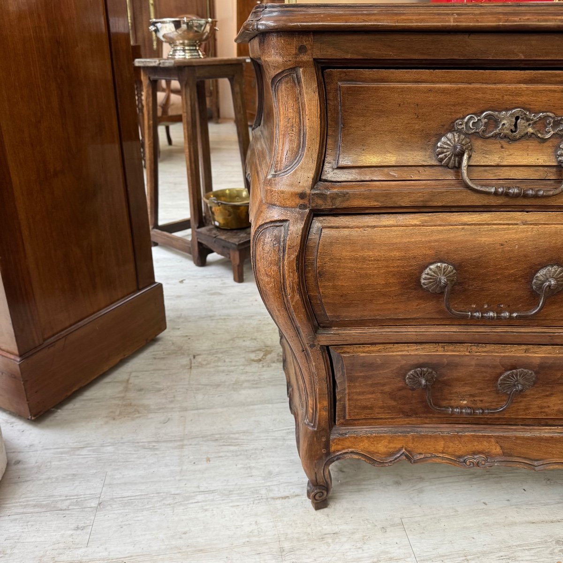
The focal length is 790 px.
Input: So how far away from us is the wooden side table at pixel (195, 153) in this picture? (in feet) Roughly is fine.
Output: About 9 feet.
Input: If I'm looking through this camera, how far away is the silver footed bowl at pixel (184, 34)? (in feet) Roughly is fine.
Output: About 9 feet.
Input: The table leg at pixel (192, 159) vs pixel (433, 145): is the first one nearer the camera? Reply YES or NO.
Output: NO.
Input: Tell me how far into the scene pixel (443, 209) sits, measured from the camera. (in feet) Roughly is fine.
Output: About 5 feet.
Input: How far would I have to move to get from the wooden side table at pixel (195, 153) to pixel (433, 145) in a straight line? (in feet) Roughly is fine.
Output: About 5 feet.
Input: Which of pixel (193, 294) and pixel (434, 314) is at the greater distance from the camera?
Output: Pixel (193, 294).
Input: Give the 3D distance separating pixel (193, 294) and the silver footed bowl at pixel (184, 34). (in feet) Roughly is fine.
Output: About 3 feet.
